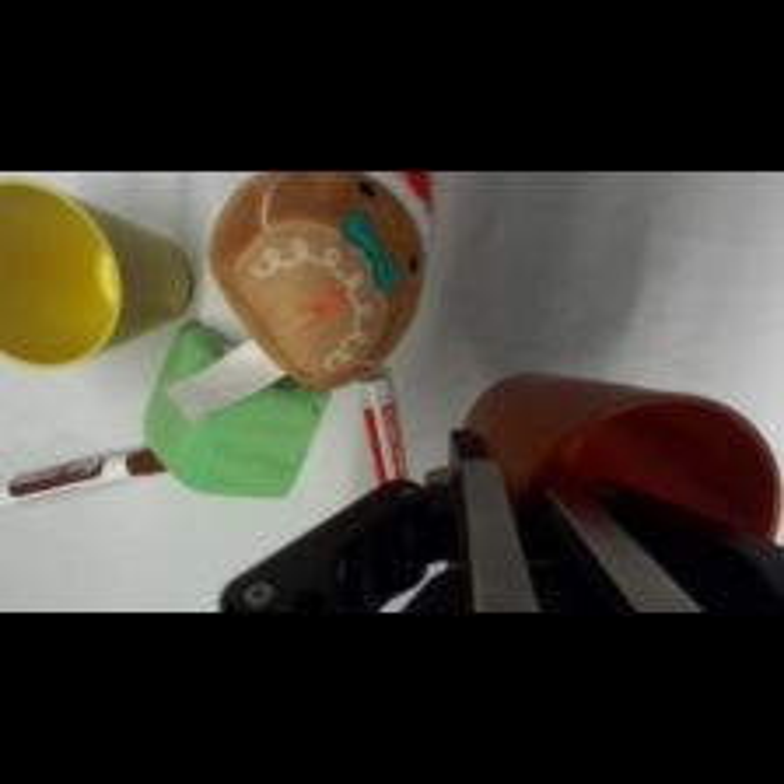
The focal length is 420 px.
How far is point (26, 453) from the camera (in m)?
0.284
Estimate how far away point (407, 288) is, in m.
0.195
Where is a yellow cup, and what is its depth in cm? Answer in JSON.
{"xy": [78, 281], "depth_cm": 23.9}
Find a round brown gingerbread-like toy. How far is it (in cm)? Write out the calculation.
Position in the image: (323, 271)
Edges: (218, 280), (421, 280)
Size in pixels = 421 − 218 = 203 px
True size ≈ 8.9 cm
Distance = focal length × true size / size in pixels = 420 × 8.9 / 203 = 18.4 cm
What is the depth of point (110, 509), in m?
0.291
